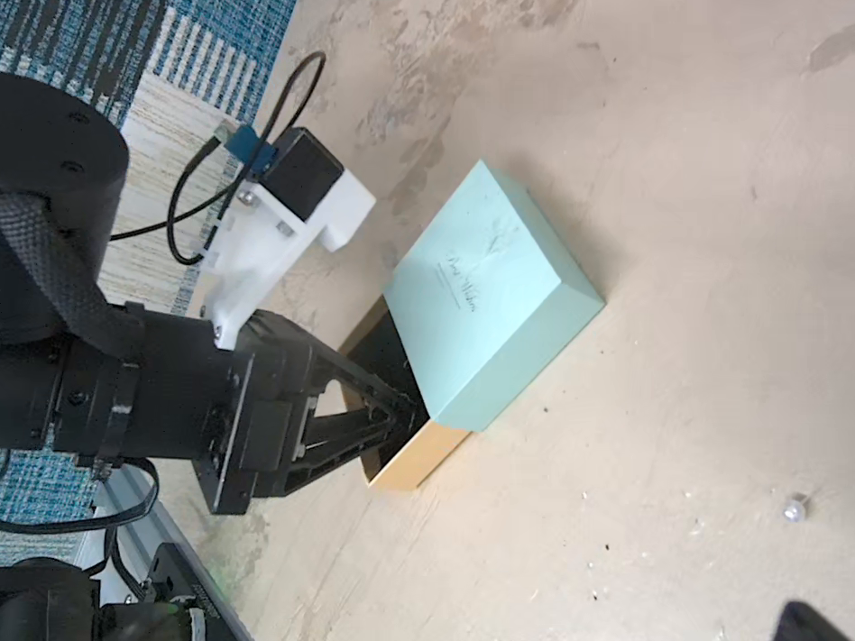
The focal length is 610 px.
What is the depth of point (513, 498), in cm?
29.6
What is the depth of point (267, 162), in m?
0.26
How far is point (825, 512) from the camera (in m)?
0.21
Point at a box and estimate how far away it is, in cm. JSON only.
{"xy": [490, 292], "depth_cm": 29.8}
